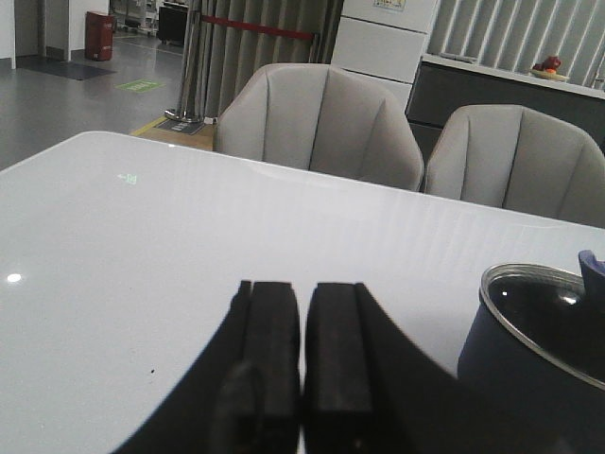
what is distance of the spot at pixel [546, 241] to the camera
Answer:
785 millimeters.
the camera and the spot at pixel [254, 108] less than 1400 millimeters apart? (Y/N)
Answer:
Y.
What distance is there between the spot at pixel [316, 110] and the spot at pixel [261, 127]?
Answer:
148 millimeters.
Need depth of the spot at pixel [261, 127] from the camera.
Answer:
1079 millimeters.
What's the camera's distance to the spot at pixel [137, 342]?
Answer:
377 millimeters.
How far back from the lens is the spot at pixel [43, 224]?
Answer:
513 millimeters.
